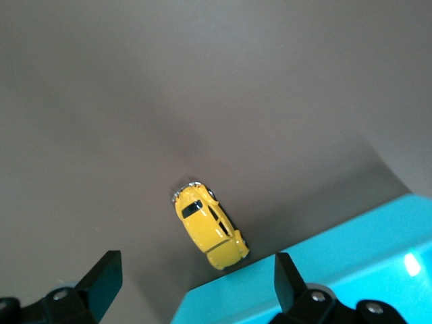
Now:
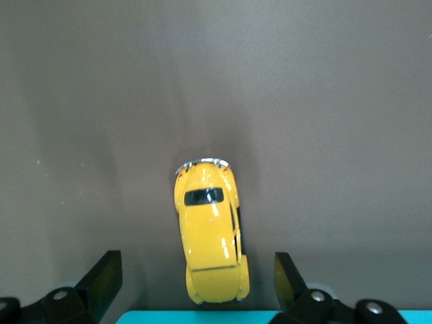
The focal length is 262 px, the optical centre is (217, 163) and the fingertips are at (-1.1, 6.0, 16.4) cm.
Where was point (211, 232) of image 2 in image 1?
[205, 226]
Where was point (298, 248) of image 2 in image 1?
[268, 211]
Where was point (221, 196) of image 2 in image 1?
[201, 204]
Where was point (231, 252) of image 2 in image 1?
[221, 232]
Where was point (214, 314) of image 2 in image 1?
[238, 271]
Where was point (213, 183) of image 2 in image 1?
[195, 198]
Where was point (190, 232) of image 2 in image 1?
[194, 232]
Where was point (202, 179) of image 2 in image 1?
[187, 198]
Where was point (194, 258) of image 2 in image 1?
[203, 245]
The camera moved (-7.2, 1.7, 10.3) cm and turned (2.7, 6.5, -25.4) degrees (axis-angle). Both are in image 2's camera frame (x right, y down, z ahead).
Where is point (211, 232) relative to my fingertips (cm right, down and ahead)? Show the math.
In image 1: (205, 226)
Lens distortion: small
With the camera's turn undone = (205, 226) rotated by (-2.7, -6.5, 25.4) degrees = (146, 222)
Disparity in x = 146 − 211 = -65 px
Pixels from centre = 146 − 217 = -71 px
Depth = (focal length × move right − pixels from centre × move ahead) ÷ disparity = (262 × (-7.2) − (-71) × 10.3) ÷ (-65) = (-1886.4 − (-731.3)) ÷ (-65) = -1155.1 ÷ (-65) = 17.8 cm
Right of the camera = (x − centre x) × depth ÷ focal length = (211 − 217) × 17.8 ÷ 262 = -0.4 cm
Down from the camera = (y − centre y) × depth ÷ focal length = (232 − 163) × 17.8 ÷ 262 = 4.7 cm
Offset = (right, down, depth) − fingertips = (-0.4, 4.7, 17.8) − (-1.1, 6.0, 16.4) = (0.7, -1.3, 1.4) cm
If I closed now, would that point be between the fingertips? no
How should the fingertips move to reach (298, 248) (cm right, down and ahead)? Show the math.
In image 1: (268, 211)
Lens distortion: small
With the camera's turn undone = (268, 211) rotated by (-2.7, -6.5, 25.4) degrees = (211, 234)
Disparity in x = 211 − 298 = -87 px
Pixels from centre = 211 − 217 = -6 px
Depth = (focal length × move right − pixels from centre × move ahead) ÷ disparity = (262 × (-7.2) − (-6) × 10.3) ÷ (-87) = (-1886.4 − (-61.8)) ÷ (-87) = -1824.6 ÷ (-87) = 21.0 cm
Right of the camera = (x − centre x) × depth ÷ focal length = (298 − 217) × 21.0 ÷ 262 = 6.5 cm
Down from the camera = (y − centre y) × depth ÷ focal length = (248 − 163) × 21.0 ÷ 262 = 6.8 cm
Offset = (right, down, depth) − fingertips = (6.5, 6.8, 21.0) − (-1.1, 6.0, 16.4) = (7.6, 0.8, 4.6) cm
If I closed now, would that point be between the fingertips? no
